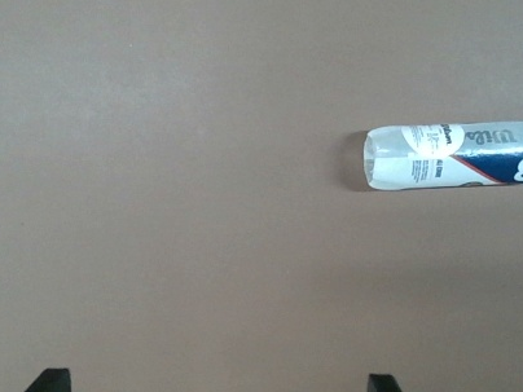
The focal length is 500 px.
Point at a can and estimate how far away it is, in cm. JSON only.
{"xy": [465, 155], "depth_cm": 56.0}
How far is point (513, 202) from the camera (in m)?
0.640
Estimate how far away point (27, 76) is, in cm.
63.1
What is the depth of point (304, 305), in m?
0.666
